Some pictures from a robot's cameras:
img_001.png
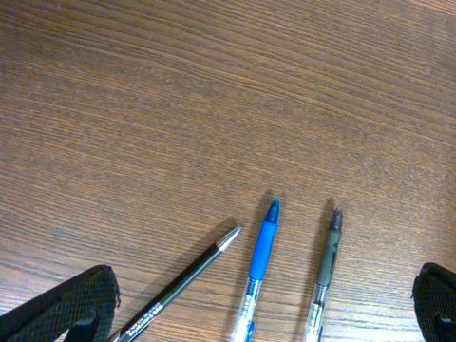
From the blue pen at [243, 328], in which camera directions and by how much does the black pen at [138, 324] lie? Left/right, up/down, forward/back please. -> left by 70 millimetres, up by 8 millimetres and back by 11 millimetres
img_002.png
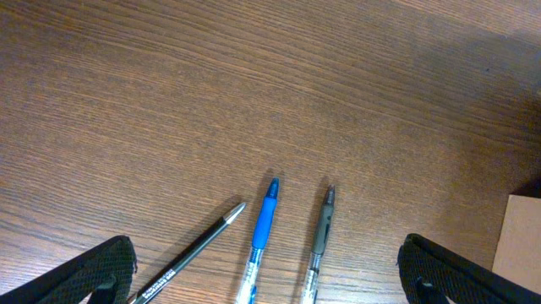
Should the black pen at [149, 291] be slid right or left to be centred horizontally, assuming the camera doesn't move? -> right
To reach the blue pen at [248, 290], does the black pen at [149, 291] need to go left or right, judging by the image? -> right
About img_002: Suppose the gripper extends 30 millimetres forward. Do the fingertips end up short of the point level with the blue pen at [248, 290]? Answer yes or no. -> yes
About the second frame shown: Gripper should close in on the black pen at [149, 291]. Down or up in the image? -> down
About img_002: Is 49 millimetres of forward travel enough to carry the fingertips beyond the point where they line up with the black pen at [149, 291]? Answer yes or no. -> no
